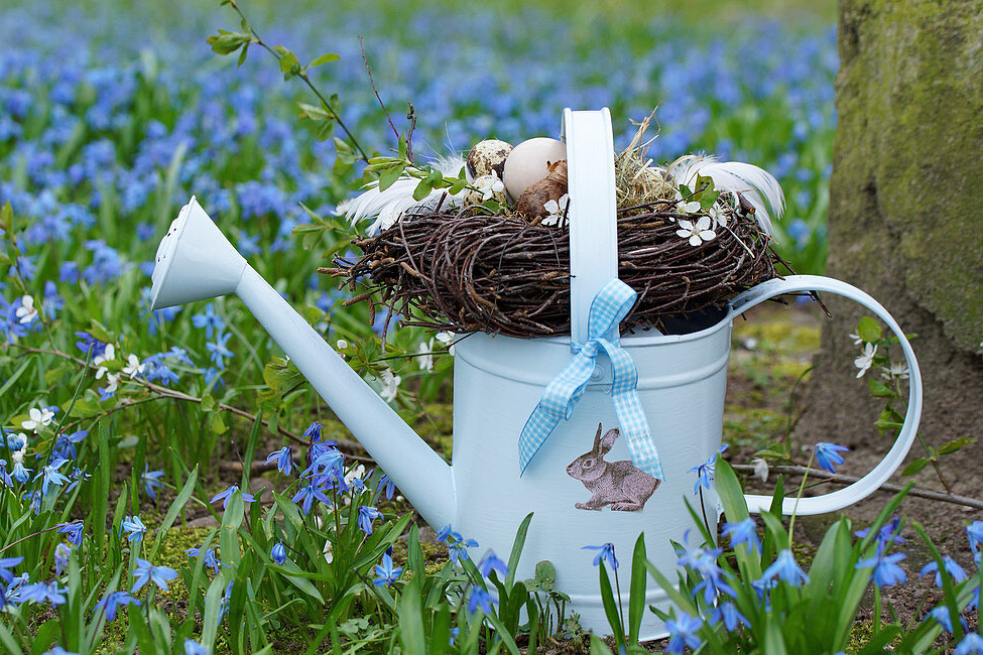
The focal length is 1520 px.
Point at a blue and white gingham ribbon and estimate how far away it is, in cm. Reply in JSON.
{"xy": [582, 375], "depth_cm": 87.9}
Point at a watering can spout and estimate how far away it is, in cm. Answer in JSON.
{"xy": [306, 349], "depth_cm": 97.3}
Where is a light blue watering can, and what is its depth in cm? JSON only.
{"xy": [517, 381], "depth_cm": 92.7}
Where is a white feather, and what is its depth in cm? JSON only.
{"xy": [401, 199], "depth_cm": 97.9}
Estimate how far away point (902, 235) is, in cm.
118.3
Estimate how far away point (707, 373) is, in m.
0.936
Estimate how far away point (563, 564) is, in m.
0.954
